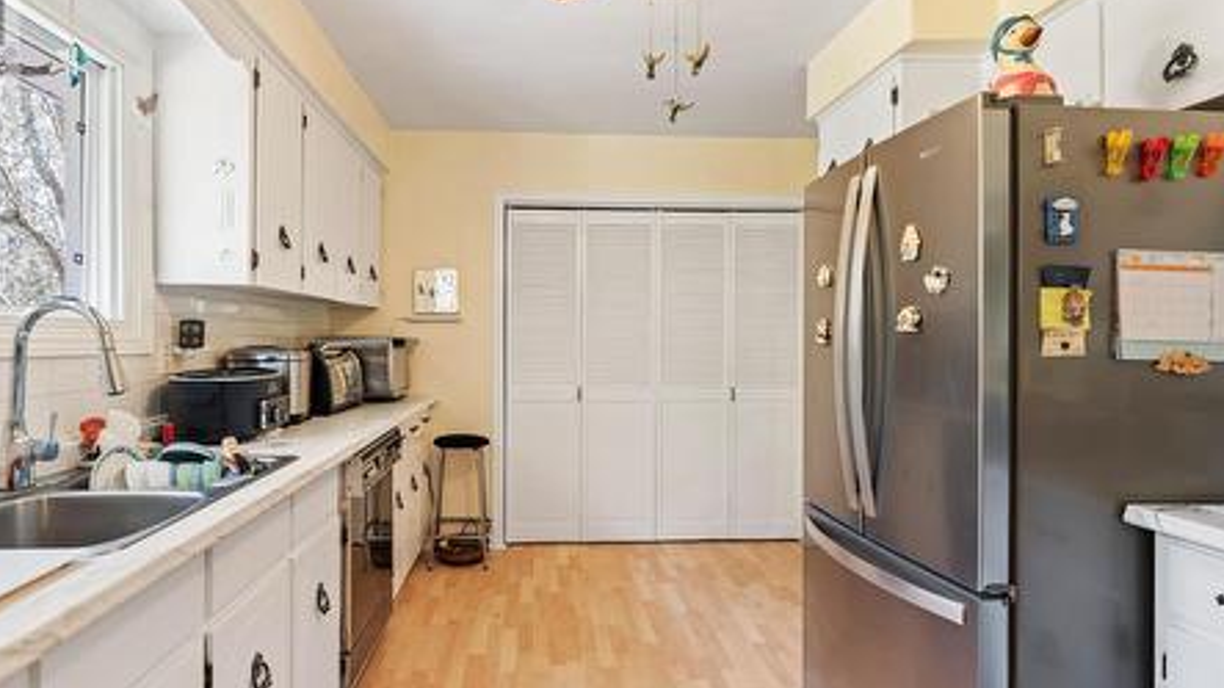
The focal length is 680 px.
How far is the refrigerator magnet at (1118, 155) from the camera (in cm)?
135.8
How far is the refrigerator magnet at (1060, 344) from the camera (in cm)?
136.1
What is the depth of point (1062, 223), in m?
1.35
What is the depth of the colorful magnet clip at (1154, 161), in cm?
136.9
